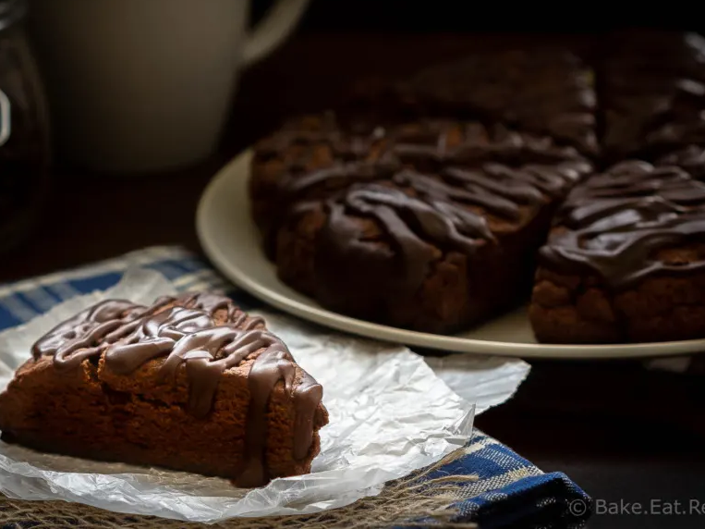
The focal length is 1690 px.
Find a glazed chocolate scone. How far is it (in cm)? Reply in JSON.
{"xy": [167, 391], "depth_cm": 53.2}
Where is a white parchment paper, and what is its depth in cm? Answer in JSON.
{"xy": [345, 466], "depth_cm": 52.0}
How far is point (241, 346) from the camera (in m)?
0.536
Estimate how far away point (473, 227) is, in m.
0.619
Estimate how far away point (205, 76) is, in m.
0.757
